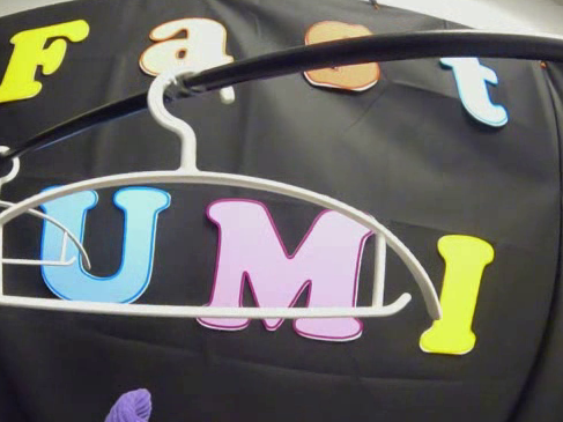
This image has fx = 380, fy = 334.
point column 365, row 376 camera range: 0.712 metres.
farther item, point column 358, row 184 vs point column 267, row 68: Point column 358, row 184.
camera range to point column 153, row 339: 0.682 metres.
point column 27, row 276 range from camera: 0.698 metres.
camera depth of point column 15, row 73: 0.781 metres.
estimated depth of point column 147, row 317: 0.691 metres.
